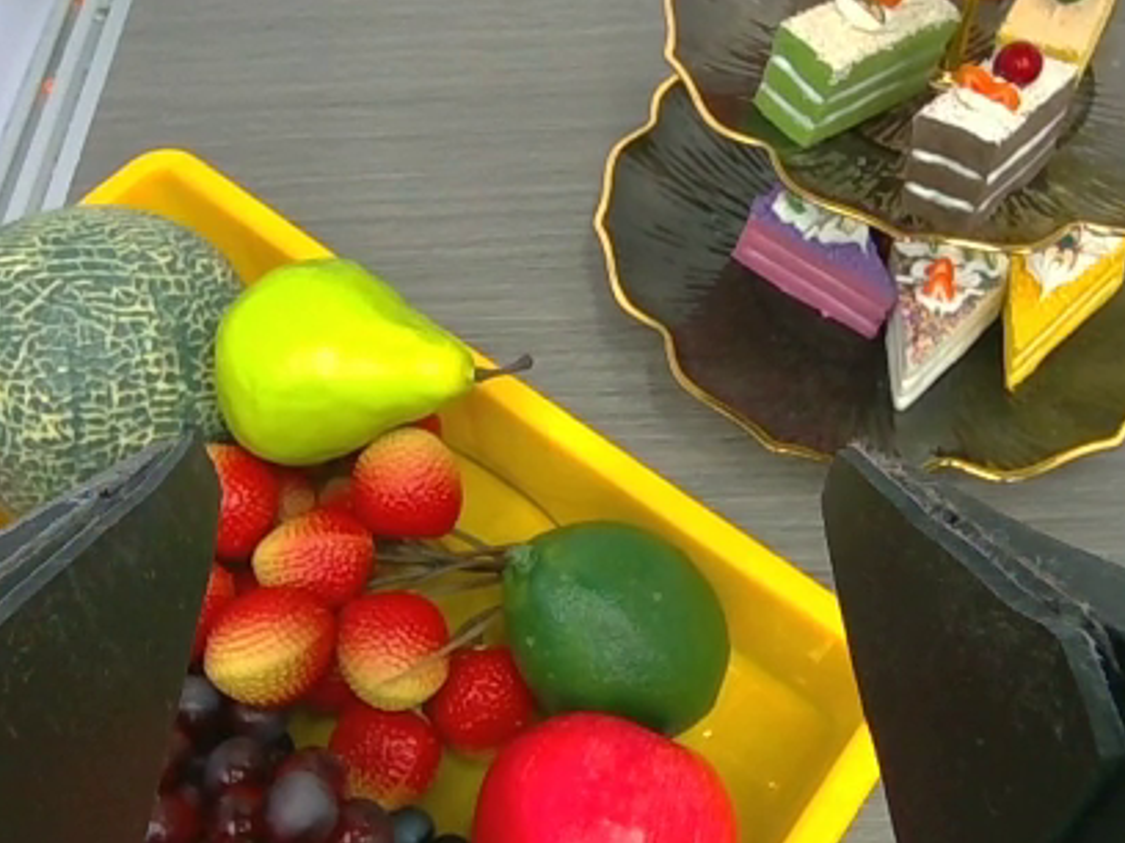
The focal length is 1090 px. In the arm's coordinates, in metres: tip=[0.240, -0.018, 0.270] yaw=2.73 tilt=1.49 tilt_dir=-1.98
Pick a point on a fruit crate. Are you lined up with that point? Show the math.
Fruit crate: at (784, 736)
Going straight down, the gripper lands at: (569, 787)
Offset right in the picture ~ 0.072 m
Offset up in the picture ~ 0.032 m
Picture right, in the arm's axes = (cos(yaw), sin(yaw)) = (cos(2.73), sin(2.73)) = (-0.916, 0.400)
Picture up, in the arm's axes = (-sin(yaw), cos(yaw)) = (-0.400, -0.916)
Move = offset right * picture right + offset up * picture up = 0.072 * (-0.916, 0.400) + 0.032 * (-0.400, -0.916) = (-0.079, -0.001) m
New position = tip + move = (0.240, -0.018) + (-0.079, -0.001) = (0.161, -0.019) m
Length of the move = sqrt((-0.079)**2 + (-0.001)**2) = 0.079 m
Lined up (within 0.02 m)? 0.079 >= 0.02, so no
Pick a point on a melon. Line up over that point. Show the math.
Melon: at (62, 334)
Going straight down, the gripper lands at: (569, 787)
Offset right in the picture ~ -0.159 m
Offset up in the picture ~ 0.131 m
Picture right, in the arm's axes = (cos(yaw), sin(yaw)) = (cos(2.73), sin(2.73)) = (-0.916, 0.400)
Picture up, in the arm's axes = (-sin(yaw), cos(yaw)) = (-0.400, -0.916)
Move = offset right * picture right + offset up * picture up = -0.159 * (-0.916, 0.400) + 0.131 * (-0.400, -0.916) = (0.093, -0.184) m
New position = tip + move = (0.240, -0.018) + (0.093, -0.184) = (0.333, -0.202) m
Length of the move = sqrt(0.093**2 + (-0.184)**2) = 0.206 m
Lined up before the move (within 0.02 m)? 0.206 >= 0.02, so no
